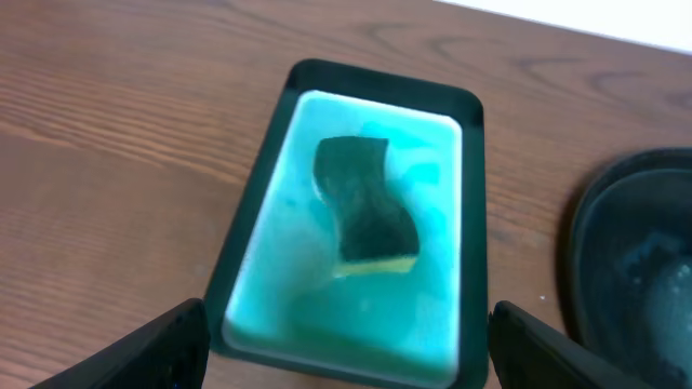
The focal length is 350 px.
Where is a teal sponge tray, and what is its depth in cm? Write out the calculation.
Pixel: (347, 297)
Endpoints: (241, 202), (485, 250)
Size in the image = sqrt((485 - 241)**2 + (250 - 202)**2) = 249 px
Physical size ~ 20.7 cm
Depth = focal length * physical size / size in the image = 350 * 20.7 / 249 = 29.1 cm
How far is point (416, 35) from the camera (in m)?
0.44
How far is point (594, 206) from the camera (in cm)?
32.8
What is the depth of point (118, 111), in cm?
33.9
